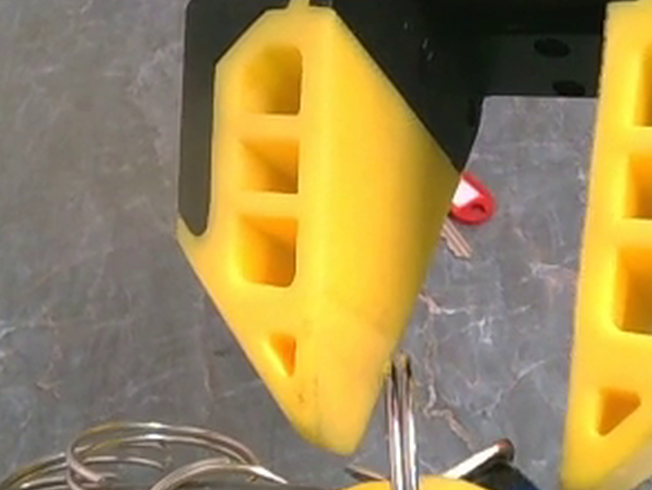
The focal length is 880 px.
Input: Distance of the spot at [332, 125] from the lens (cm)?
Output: 12.2 cm.
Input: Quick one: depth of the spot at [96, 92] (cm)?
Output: 49.7 cm.
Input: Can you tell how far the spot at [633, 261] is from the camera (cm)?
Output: 10.2 cm.
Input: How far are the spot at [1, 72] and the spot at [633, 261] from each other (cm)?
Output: 48.6 cm.
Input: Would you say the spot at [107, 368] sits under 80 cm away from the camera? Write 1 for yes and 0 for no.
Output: 1
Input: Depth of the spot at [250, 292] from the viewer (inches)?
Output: 5.0 in.
